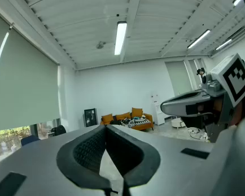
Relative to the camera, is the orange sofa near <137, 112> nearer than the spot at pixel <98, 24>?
nope
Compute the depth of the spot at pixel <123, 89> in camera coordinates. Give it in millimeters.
~3761 mm
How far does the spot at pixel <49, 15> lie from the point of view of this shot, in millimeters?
~791 mm
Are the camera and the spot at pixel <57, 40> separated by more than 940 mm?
yep
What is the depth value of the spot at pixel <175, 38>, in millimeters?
~2691 mm
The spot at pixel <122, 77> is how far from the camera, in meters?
~3.787 m
